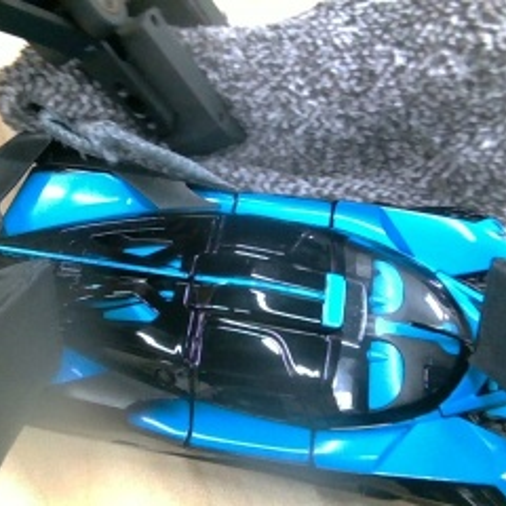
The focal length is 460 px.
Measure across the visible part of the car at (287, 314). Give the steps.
True size ~ 6.1 cm
Edge pixels: (266, 462), (305, 199)
Apparent size = sqrt((305 - 266)**2 + (462 - 199)**2) = 266 px
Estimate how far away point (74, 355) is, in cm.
9.6
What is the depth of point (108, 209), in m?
0.111
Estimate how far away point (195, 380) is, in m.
0.090
